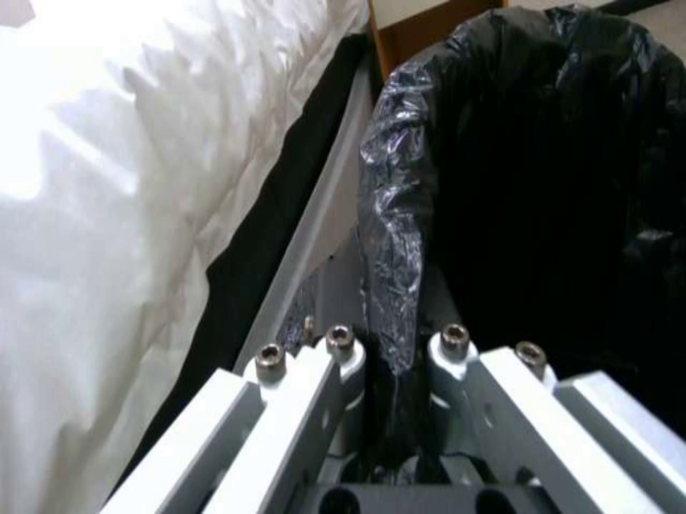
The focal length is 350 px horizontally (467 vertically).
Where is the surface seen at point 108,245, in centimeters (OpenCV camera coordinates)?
(-19.4, -0.6, 28.8)

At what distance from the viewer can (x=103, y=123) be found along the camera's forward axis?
302mm

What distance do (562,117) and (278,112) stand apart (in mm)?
487

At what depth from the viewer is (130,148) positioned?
1.043 ft

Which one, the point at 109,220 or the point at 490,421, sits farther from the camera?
the point at 109,220

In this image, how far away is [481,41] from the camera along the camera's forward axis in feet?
0.46

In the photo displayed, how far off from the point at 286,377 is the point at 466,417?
0.146ft

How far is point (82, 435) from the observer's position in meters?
0.26

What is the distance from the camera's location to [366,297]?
4.01 inches

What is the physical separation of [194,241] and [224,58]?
0.20 m

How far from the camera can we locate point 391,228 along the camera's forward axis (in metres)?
0.10

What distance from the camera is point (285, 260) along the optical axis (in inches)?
24.87

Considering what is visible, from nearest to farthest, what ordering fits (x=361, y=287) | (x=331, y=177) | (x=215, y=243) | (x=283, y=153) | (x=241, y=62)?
(x=361, y=287)
(x=215, y=243)
(x=241, y=62)
(x=283, y=153)
(x=331, y=177)

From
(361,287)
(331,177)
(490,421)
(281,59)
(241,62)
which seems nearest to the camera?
(490,421)

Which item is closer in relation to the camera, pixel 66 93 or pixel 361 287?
pixel 361 287

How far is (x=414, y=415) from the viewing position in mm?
86

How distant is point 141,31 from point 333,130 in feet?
1.99

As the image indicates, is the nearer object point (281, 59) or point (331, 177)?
point (281, 59)

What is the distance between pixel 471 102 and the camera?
14.5 cm

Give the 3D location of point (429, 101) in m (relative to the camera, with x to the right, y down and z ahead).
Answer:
(0.031, -0.041, 0.123)

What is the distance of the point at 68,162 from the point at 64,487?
18.5 cm

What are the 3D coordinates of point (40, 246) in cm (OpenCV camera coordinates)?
(-21.8, -0.5, 24.9)

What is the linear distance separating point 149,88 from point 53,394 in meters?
0.23
